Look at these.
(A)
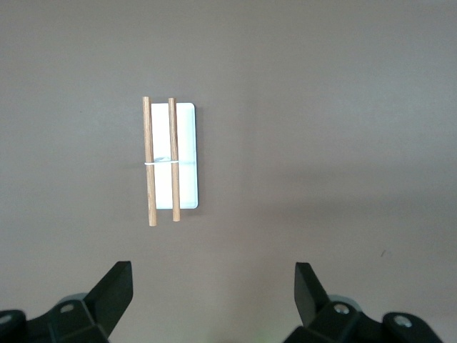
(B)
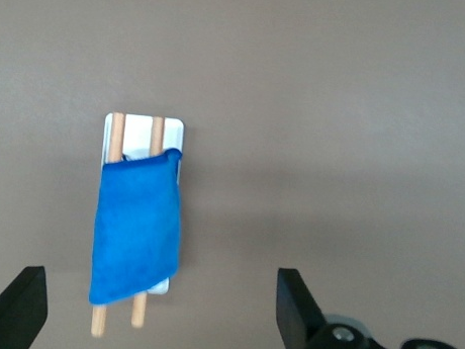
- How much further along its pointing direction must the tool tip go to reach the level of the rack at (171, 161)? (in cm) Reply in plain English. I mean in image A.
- Only counting the approach direction, the rack at (171, 161) is forward of the fingertip plane by 39.5 cm.
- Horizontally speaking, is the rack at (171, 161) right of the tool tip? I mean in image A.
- no
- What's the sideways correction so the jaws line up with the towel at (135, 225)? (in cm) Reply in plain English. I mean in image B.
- The sideways correction needed to align the end effector with the towel at (135, 225) is 4.4 cm to the left.
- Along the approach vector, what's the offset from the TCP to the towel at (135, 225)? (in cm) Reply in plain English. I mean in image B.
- The axial distance from the jaws to the towel at (135, 225) is 25.7 cm.
